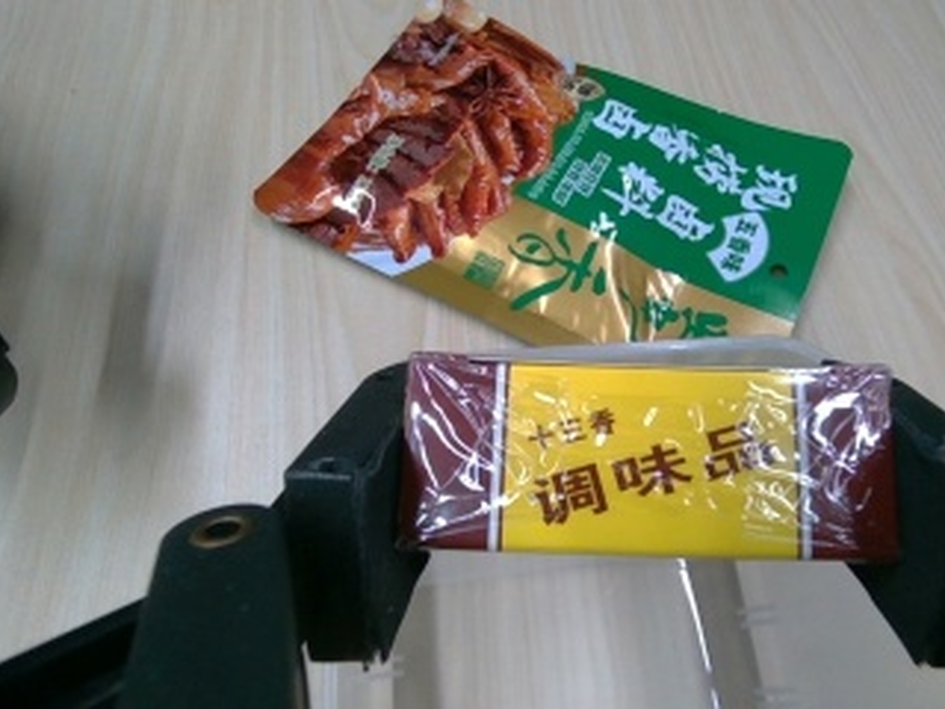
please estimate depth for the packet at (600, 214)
Approximately 28.3 cm.

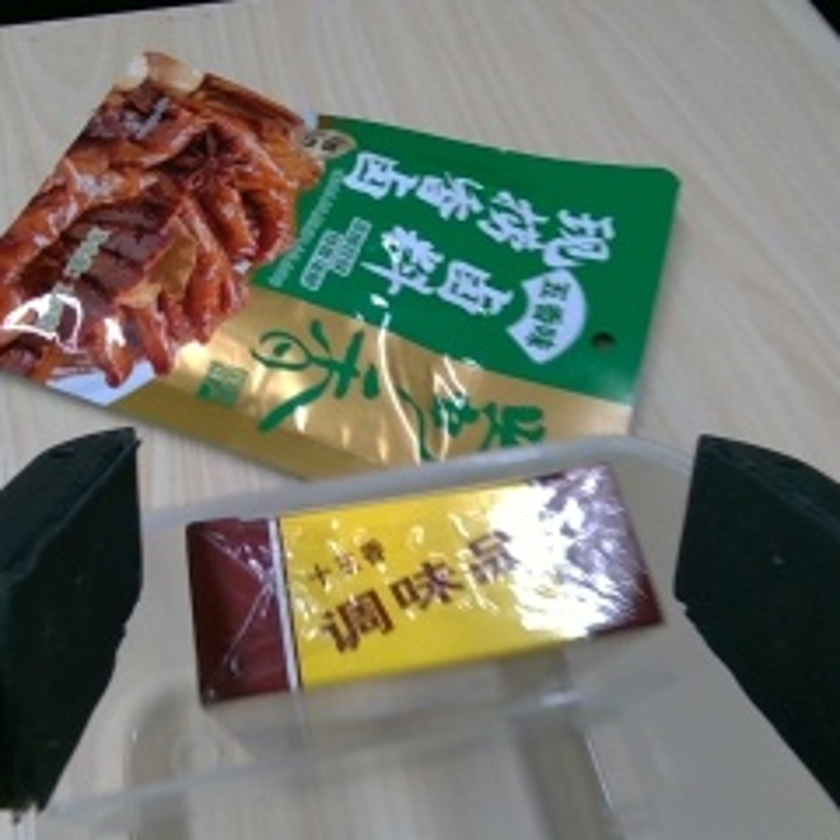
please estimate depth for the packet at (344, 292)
Approximately 26.2 cm.

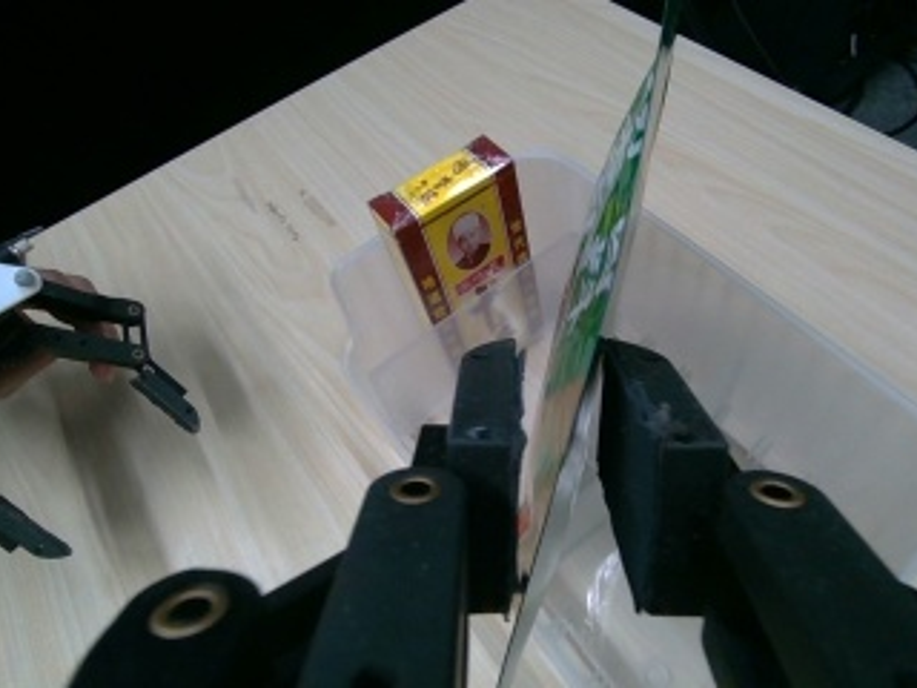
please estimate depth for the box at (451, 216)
Approximately 25.2 cm.

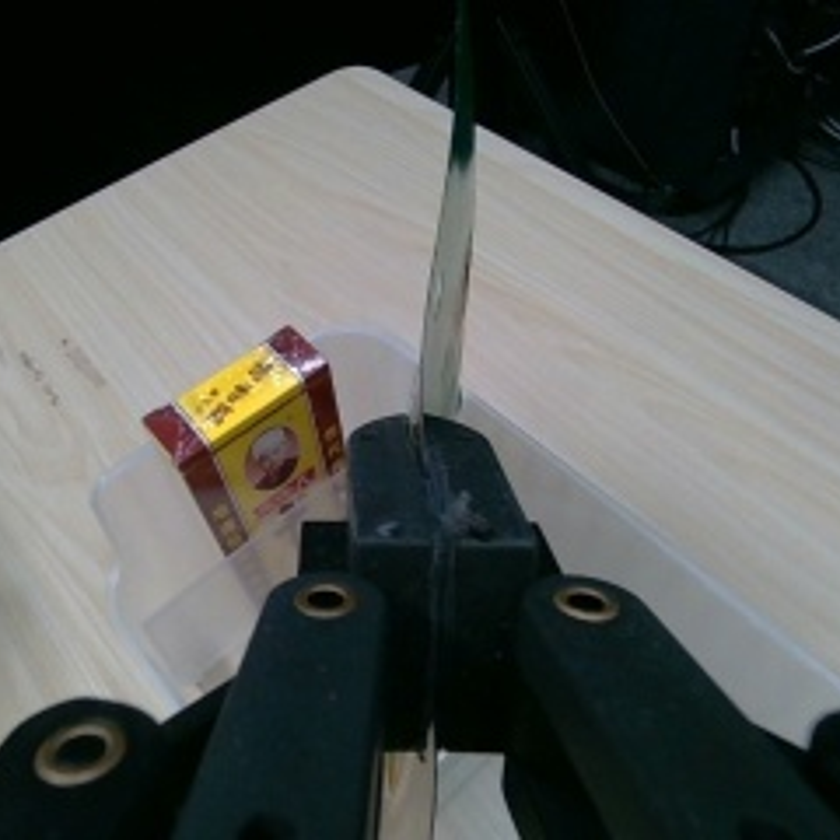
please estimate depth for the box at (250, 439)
Approximately 24.4 cm.

